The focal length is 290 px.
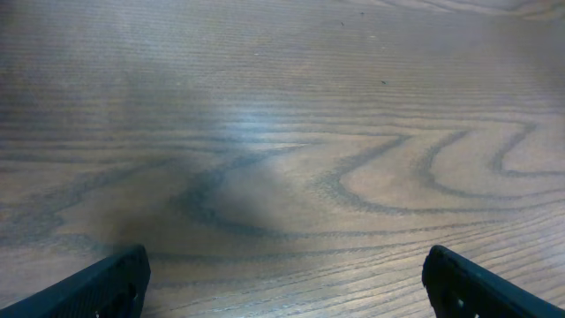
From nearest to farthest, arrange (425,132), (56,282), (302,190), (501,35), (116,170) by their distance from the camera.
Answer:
(56,282)
(116,170)
(302,190)
(425,132)
(501,35)

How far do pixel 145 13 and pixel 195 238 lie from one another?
0.20 m

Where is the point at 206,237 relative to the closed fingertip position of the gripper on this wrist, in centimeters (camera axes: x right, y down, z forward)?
(-5.2, 1.8, 9.7)

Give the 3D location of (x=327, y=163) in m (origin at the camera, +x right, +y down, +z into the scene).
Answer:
(0.037, 0.003, 0.242)

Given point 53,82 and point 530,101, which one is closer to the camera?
point 53,82

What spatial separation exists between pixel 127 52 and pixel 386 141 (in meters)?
0.24

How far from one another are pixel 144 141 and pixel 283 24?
18.1 cm

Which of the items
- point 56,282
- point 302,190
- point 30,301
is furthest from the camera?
point 302,190

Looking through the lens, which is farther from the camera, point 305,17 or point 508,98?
point 508,98

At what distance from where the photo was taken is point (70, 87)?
20.3cm

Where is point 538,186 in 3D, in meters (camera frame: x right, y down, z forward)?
(0.274, 0.029, 0.307)

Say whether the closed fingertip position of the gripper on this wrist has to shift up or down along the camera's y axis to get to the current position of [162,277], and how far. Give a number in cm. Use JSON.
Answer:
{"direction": "down", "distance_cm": 3.9}

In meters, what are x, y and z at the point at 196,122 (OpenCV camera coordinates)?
(-0.068, -0.029, 0.221)

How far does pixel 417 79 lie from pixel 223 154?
0.23 m

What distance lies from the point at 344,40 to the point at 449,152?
16.0 centimetres

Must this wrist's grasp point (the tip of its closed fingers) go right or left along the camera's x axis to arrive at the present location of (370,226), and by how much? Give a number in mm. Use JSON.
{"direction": "right", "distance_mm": 70}

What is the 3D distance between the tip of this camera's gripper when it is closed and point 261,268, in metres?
0.11

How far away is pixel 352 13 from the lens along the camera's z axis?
32.9cm

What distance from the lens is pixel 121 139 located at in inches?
7.88

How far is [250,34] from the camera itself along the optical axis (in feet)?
0.89

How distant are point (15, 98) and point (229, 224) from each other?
16.6 cm

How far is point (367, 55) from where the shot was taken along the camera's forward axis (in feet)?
1.01

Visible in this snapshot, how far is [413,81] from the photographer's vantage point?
1.031 ft

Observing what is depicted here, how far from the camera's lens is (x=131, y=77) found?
22.0cm

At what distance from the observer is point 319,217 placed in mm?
221

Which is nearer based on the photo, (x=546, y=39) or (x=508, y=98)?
(x=508, y=98)

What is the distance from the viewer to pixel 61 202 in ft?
0.57
